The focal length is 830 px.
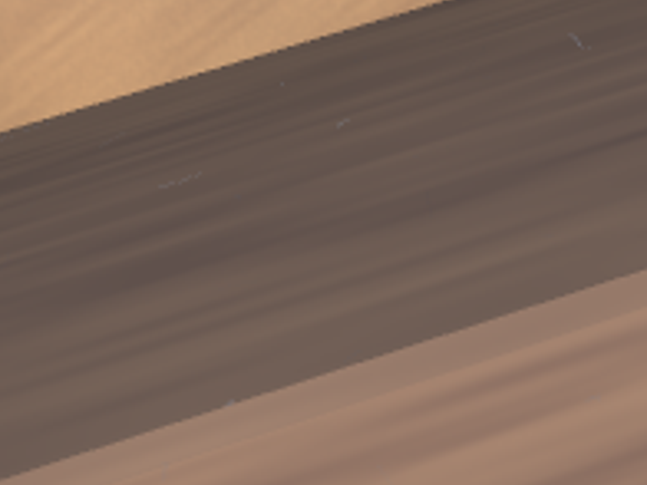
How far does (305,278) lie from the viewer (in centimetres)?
5.2

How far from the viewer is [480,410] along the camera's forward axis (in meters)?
0.045

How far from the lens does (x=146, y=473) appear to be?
4.3cm

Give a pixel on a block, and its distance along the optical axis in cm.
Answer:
(193, 473), 4.4 cm

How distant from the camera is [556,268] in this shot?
0.151 ft

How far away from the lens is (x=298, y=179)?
65 mm
